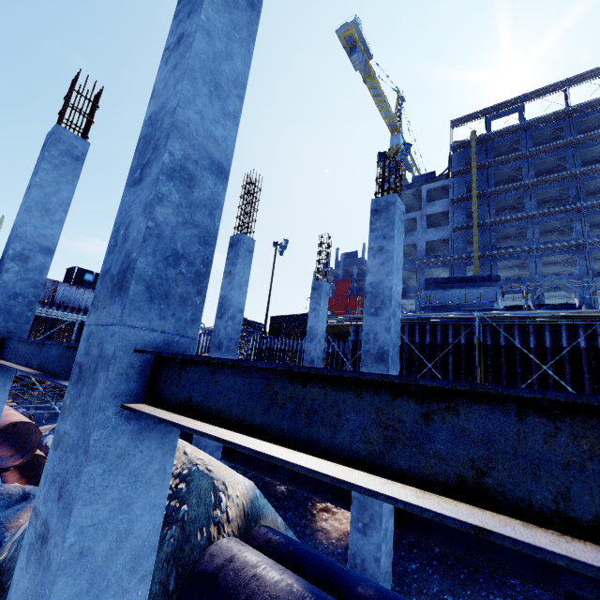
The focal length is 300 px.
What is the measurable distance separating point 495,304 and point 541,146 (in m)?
29.6

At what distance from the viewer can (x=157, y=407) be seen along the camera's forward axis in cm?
197

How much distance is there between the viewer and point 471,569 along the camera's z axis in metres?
6.49

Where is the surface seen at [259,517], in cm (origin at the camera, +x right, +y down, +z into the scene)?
(-63, 337, 464)

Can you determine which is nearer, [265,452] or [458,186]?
[265,452]

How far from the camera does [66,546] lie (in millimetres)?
1690

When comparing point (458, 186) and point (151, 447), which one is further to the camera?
point (458, 186)

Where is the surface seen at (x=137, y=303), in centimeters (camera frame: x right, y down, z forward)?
(-112, 2, 207)

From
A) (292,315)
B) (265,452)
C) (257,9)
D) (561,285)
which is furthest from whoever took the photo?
(292,315)

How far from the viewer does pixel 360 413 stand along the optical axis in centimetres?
117

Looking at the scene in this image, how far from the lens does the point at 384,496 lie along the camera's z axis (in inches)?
35.9

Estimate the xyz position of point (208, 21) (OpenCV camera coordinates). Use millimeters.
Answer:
(-821, -2504, 2693)

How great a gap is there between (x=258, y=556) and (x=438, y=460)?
10.2 ft

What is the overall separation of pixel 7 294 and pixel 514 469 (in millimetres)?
7156

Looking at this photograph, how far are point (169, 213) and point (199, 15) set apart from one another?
1870mm

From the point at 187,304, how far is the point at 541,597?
843 cm

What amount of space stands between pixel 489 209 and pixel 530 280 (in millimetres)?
9991

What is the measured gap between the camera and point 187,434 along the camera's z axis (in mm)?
11805

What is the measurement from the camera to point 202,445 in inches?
327

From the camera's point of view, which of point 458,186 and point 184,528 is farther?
point 458,186

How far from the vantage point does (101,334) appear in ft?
6.92

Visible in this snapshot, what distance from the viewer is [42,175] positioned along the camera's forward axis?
5656 millimetres

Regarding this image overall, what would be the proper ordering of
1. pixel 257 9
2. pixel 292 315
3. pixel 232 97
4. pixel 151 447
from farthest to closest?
pixel 292 315, pixel 257 9, pixel 232 97, pixel 151 447
